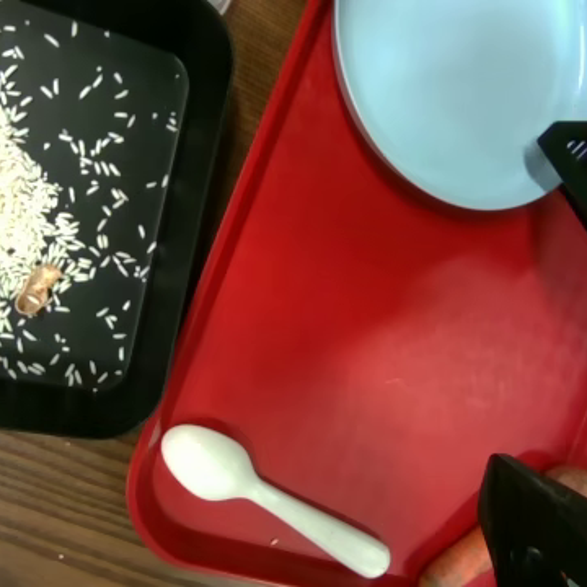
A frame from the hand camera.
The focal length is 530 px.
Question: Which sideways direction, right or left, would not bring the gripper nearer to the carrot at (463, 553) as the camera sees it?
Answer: Left

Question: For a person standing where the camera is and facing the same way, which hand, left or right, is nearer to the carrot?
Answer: Right

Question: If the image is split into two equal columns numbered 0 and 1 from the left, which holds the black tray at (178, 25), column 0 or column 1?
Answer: Column 0

